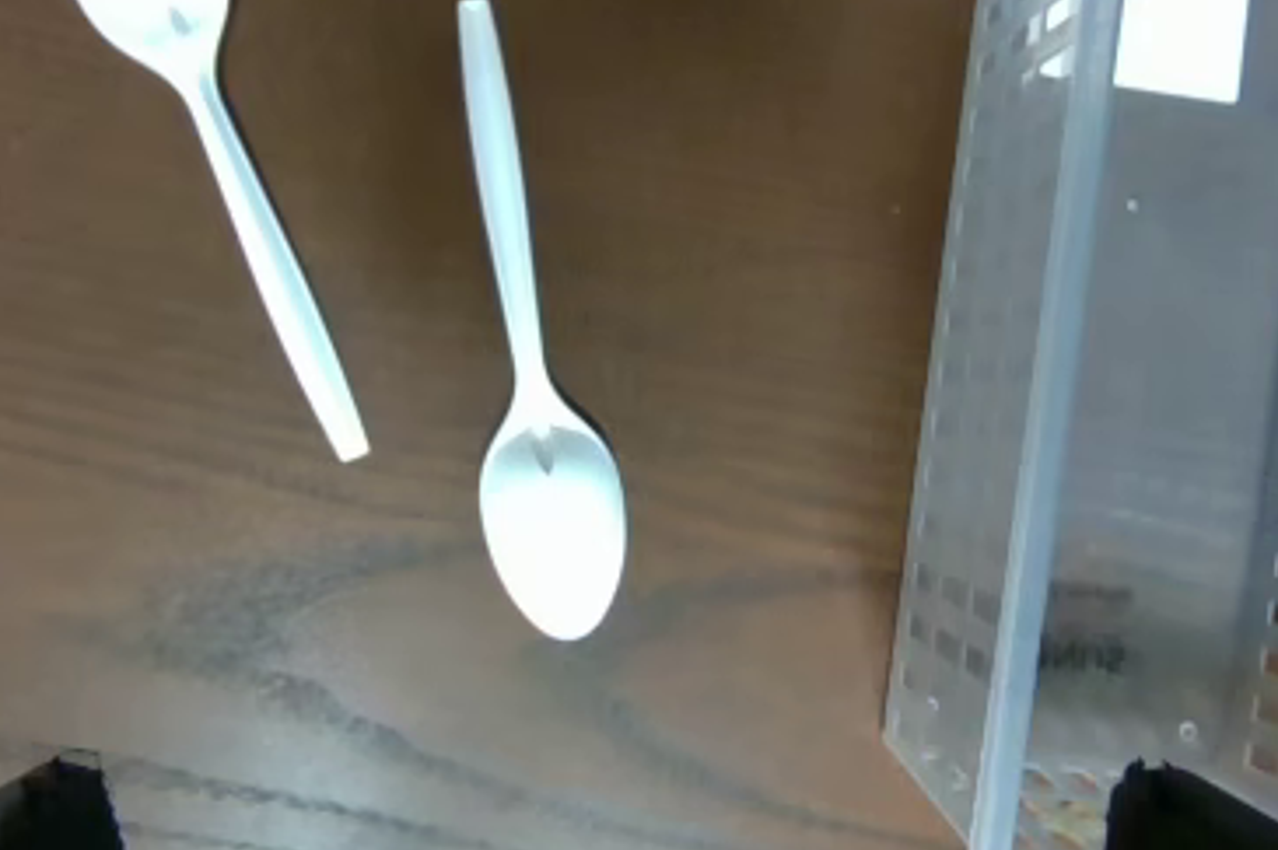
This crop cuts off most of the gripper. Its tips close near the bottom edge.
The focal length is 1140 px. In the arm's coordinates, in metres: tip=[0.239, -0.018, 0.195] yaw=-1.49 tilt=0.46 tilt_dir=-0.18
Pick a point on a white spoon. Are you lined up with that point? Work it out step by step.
White spoon: pixel (558, 522)
Spot straight below the gripper: (493, 543)
Offset right in the picture ~ 0.018 m
Offset up in the picture ~ 0.007 m
Picture right, in the arm's axes = (cos(yaw), sin(yaw)) = (cos(-1.49), sin(-1.49)) = (0.081, -0.997)
Picture up, in the arm's axes = (-sin(yaw), cos(yaw)) = (0.997, 0.081)
Move = offset right * picture right + offset up * picture up = 0.018 * (0.081, -0.997) + 0.007 * (0.997, 0.081) = (0.008, -0.017) m
Goal = tip + move = (0.239, -0.018) + (0.008, -0.017) = (0.247, -0.035) m
Distance to move = sqrt(0.008**2 + (-0.017)**2) = 0.019 m
Lined up (within 0.02 m)? 0.019 < 0.02, so yes
